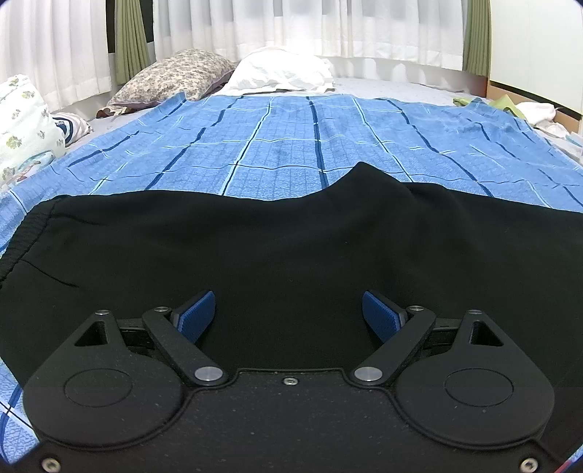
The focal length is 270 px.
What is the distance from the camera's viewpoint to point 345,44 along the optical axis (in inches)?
52.07

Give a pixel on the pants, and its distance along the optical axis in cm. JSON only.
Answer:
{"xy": [254, 247], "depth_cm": 19.1}

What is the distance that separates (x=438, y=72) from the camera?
1.377m

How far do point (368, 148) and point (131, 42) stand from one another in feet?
5.803

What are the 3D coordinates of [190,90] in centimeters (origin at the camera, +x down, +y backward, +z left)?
(-54.2, -93.0, 40.0)

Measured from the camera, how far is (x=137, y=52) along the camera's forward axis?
1.267 m

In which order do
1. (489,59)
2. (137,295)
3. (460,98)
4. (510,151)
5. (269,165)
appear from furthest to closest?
1. (489,59)
2. (460,98)
3. (510,151)
4. (269,165)
5. (137,295)

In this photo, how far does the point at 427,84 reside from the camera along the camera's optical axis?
1454mm

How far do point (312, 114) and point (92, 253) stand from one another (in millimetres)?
483

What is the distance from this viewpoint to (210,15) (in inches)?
49.22

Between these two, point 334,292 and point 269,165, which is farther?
point 269,165

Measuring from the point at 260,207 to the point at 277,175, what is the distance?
95 millimetres

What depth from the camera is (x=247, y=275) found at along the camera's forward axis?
0.171 meters

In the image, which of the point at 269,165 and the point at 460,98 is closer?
the point at 269,165

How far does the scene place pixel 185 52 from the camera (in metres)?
1.103

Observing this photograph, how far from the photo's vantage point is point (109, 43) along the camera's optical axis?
1.155 meters

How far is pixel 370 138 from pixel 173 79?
0.927m

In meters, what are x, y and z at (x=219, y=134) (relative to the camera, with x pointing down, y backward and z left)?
(-0.166, -0.455, 0.129)
